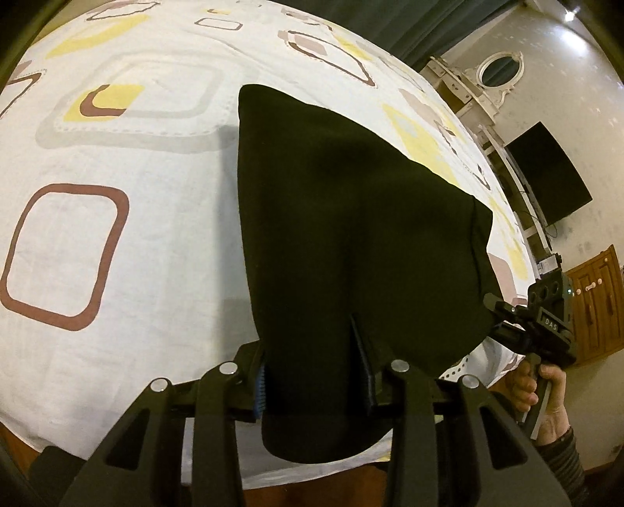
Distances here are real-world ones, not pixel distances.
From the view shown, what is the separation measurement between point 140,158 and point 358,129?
0.172m

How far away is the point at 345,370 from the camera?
0.098 meters

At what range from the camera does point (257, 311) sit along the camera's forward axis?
10.7 centimetres

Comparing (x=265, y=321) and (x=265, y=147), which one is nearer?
(x=265, y=321)

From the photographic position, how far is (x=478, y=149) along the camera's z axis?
0.865 m

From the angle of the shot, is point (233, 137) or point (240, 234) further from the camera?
point (233, 137)

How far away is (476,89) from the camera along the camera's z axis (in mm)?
1638

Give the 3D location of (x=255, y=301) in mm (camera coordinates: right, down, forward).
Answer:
(-28, 18, 110)

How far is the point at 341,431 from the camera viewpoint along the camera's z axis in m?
0.088

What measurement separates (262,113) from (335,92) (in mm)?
258

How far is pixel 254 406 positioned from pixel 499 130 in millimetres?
2777

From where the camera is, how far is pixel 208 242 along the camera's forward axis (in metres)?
0.138

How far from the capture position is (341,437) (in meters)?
0.087

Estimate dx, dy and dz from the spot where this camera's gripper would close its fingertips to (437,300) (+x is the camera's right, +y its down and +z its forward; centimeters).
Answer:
(9.7, -0.6, 3.8)

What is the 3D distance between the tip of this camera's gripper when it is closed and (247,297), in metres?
0.043

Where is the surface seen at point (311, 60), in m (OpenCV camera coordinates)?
(-0.006, -0.405, 0.349)

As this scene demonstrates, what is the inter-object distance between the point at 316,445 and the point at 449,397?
0.062 m

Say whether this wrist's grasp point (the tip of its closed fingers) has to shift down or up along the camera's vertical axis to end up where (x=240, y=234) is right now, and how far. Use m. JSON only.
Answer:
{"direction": "up", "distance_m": 0.054}

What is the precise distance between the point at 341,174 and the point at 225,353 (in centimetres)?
13.0

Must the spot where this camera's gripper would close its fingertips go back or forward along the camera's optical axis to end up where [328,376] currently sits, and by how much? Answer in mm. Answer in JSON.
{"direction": "back", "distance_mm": 36}

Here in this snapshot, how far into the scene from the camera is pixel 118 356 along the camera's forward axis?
8.8cm

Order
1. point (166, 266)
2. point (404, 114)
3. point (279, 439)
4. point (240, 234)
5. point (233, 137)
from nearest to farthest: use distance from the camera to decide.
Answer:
point (279, 439), point (166, 266), point (240, 234), point (233, 137), point (404, 114)

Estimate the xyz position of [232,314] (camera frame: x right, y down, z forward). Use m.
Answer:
(-0.047, 0.029, 0.129)

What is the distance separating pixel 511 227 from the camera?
1.983ft

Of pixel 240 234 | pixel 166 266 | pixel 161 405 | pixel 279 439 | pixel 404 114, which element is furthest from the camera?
pixel 404 114

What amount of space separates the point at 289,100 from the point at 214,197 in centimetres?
9.2

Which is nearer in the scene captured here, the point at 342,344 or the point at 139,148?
the point at 342,344
